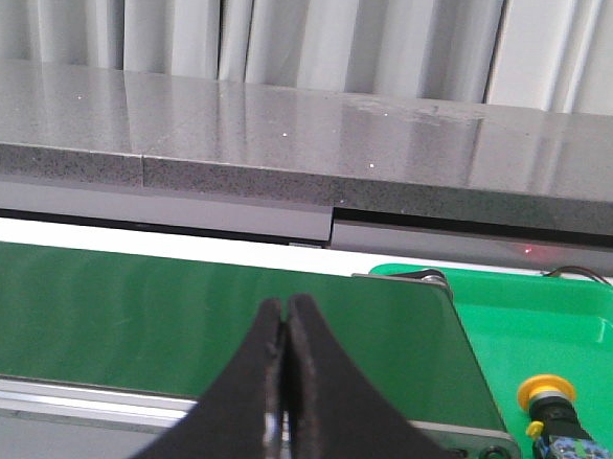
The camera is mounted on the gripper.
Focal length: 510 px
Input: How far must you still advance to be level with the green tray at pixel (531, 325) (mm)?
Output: About 319 mm
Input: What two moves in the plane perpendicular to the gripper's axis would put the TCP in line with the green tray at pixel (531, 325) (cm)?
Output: 22.7 cm right, then 21.5 cm down
